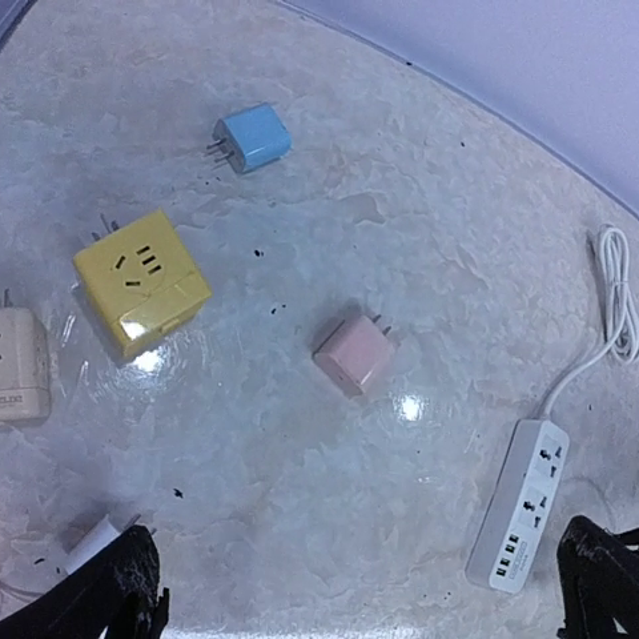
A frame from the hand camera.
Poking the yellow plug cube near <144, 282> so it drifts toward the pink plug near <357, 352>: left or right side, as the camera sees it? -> Left
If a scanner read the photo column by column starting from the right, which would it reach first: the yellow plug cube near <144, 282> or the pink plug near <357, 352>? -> The pink plug
